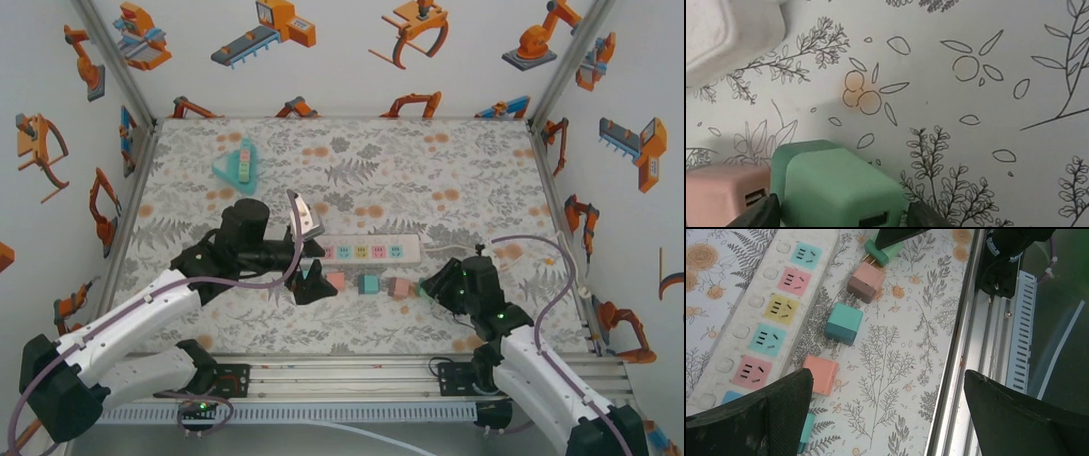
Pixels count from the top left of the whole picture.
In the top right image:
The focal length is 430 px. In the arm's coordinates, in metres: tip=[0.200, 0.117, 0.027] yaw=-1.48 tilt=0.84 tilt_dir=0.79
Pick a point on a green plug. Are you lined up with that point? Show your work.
Green plug: at (839, 209)
Where the gripper would land, going straight down: (843, 209)
Offset right in the image ≈ 0.014 m
Offset up in the image ≈ 0.010 m
Image right, in the arm's axes = (cos(yaw), sin(yaw)) = (cos(-1.48), sin(-1.48)) = (0.091, -0.996)
Image up, in the arm's axes = (-sin(yaw), cos(yaw)) = (0.996, 0.091)
Move = offset right · image right + offset up · image up = 0.014 · (0.091, -0.996) + 0.010 · (0.996, 0.091) = (0.011, -0.013) m
Goal = tip + move = (0.200, 0.117) + (0.011, -0.013) = (0.211, 0.104) m
Length of the move = √(0.011² + (-0.013)²) = 0.017 m
Lined up (within 0.02 m)? 0.017 < 0.02, so yes
